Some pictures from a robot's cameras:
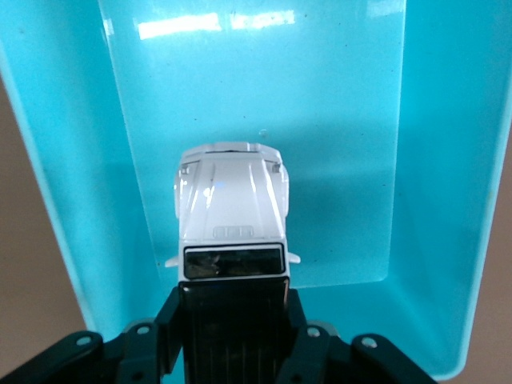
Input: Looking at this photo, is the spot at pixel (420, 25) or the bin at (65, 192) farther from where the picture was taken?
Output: The spot at pixel (420, 25).
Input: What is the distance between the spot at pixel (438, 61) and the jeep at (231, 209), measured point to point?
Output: ~16.6 cm.
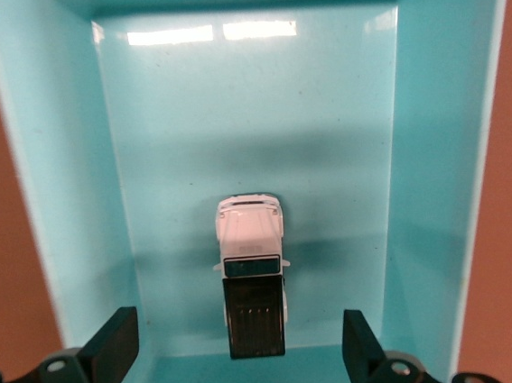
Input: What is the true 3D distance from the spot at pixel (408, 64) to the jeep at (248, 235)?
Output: ~16.6 cm.
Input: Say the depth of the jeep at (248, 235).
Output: ~25.6 cm.
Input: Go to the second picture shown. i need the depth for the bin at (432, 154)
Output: ~22.1 cm.
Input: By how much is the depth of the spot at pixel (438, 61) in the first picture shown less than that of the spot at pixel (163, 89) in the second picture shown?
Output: 6.7 cm.
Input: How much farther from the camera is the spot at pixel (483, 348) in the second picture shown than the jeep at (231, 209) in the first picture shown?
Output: 20.5 cm.
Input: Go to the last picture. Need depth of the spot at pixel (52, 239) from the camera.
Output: ~19.5 cm.
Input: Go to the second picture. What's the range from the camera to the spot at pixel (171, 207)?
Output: ~28.6 cm.
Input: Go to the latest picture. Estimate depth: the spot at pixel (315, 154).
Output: ~27.6 cm.
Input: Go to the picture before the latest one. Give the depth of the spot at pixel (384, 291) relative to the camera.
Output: ~28.6 cm.
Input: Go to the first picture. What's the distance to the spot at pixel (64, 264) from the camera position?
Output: ~28.5 cm.
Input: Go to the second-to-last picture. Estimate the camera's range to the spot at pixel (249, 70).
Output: ~23.3 cm.
